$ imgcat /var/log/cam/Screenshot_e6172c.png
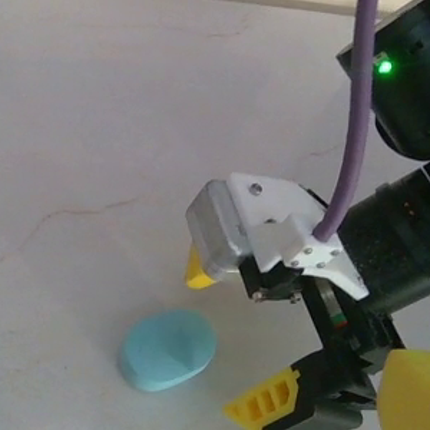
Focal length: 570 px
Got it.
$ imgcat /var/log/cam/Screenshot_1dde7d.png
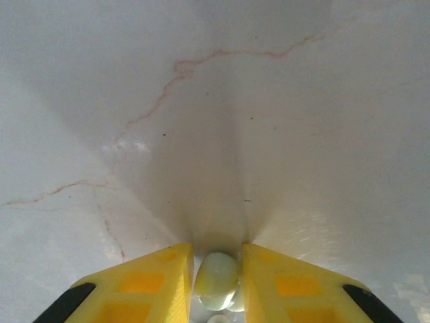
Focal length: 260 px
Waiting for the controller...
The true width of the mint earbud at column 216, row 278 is 1.4 cm.
